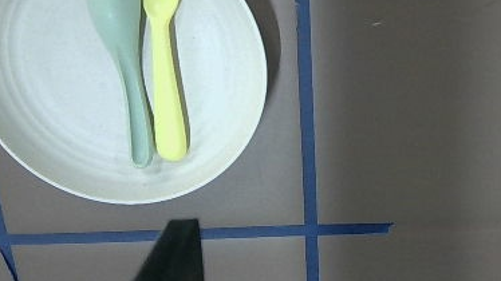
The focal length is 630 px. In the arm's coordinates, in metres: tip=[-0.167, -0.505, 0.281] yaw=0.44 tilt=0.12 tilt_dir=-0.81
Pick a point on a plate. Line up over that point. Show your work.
Plate: pixel (36, 74)
Spot straight below the gripper: (352, 5)
Offset right in the picture ≈ -0.220 m
Offset up in the picture ≈ -0.043 m
Picture right, in the arm's axes = (cos(yaw), sin(yaw)) = (cos(0.44), sin(0.44)) = (0.905, 0.426)
Picture up, in the arm's axes = (-sin(yaw), cos(yaw)) = (-0.426, 0.905)
Move = offset right × picture right + offset up × picture up = -0.220 × (0.905, 0.426) + (-0.043) × (-0.426, 0.905) = (-0.181, -0.133) m
Goal = tip + move = (-0.167, -0.505) + (-0.181, -0.133) = (-0.348, -0.638) m
Distance to move = √((-0.181)² + (-0.133)²) = 0.225 m
Lined up already (within 0.02 m)? 0.225 ≥ 0.02, so no
